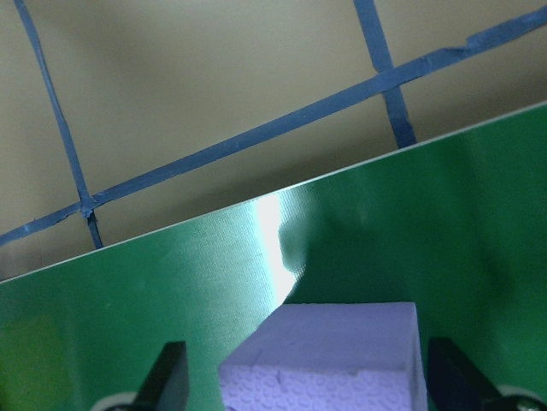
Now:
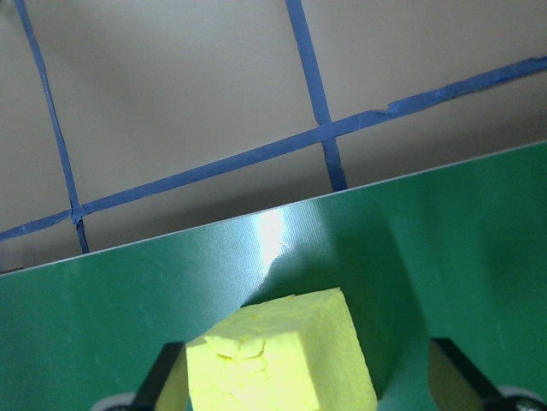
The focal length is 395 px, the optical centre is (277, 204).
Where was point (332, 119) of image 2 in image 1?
[395, 64]
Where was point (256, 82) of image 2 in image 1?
[296, 29]
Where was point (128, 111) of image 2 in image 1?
[140, 81]
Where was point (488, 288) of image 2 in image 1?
out of view
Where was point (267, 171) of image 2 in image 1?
[314, 135]
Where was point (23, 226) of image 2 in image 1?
[26, 226]
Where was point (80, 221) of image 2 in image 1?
[92, 214]
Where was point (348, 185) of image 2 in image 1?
[418, 142]
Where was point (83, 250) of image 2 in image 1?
[97, 247]
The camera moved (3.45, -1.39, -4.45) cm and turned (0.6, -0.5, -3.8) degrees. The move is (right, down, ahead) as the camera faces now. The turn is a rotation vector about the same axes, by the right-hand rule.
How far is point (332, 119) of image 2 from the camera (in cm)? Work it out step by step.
Same point in image 1: (395, 64)
Lens distortion: small
Without the rotation = (395, 64) rotated by (-0.6, 0.5, 3.8) degrees = (407, 76)
Disparity in x = 407 - 332 = 75 px
Pixels from centre = 407 - 277 = 130 px
Depth = (focal length · move right - pixels from centre · move ahead) / disparity = (395 · 3.45 - 130 · (-4.45)) / 75 = (1362.75 - (-578.5)) / 75 = 1941.25 / 75 = 25.9 cm
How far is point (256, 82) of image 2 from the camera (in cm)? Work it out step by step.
Same point in image 1: (296, 29)
Lens distortion: small
Without the rotation = (296, 29) rotated by (-0.6, 0.5, 3.8) degrees = (311, 36)
Disparity in x = 311 - 256 = 55 px
Pixels from centre = 311 - 277 = 34 px
Depth = (focal length · move right - pixels from centre · move ahead) / disparity = (395 · 3.45 - 34 · (-4.45)) / 55 = (1362.75 - (-151.3)) / 55 = 1514.05 / 55 = 27.5 cm
